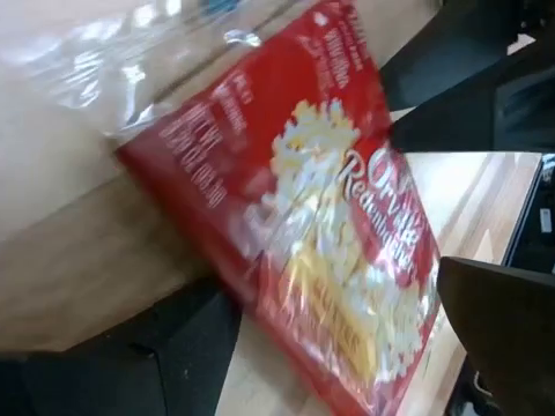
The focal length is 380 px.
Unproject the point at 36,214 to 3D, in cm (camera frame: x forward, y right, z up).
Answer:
(8.3, -5.1, -0.1)

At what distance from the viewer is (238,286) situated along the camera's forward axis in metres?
0.095

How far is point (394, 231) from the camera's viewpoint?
14.0 cm

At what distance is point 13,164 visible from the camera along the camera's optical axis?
0.260 ft

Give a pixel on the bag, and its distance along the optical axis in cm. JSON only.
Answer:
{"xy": [324, 231], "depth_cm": 11.6}

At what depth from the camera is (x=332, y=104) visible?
11.6cm

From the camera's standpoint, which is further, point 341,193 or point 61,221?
point 341,193

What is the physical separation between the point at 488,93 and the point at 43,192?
129 mm

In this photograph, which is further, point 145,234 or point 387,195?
point 387,195

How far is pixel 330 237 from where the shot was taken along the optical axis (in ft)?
0.386

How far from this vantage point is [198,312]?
0.257 feet

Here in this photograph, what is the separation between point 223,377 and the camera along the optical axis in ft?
0.290

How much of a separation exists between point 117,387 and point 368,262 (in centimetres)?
9.4

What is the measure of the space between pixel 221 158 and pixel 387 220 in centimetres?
7.2

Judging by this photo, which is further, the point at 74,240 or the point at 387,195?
the point at 387,195

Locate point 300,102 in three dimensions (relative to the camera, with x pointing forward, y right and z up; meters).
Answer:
(0.108, 0.007, 0.030)

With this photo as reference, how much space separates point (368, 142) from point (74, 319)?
0.100 metres

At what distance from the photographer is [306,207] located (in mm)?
111
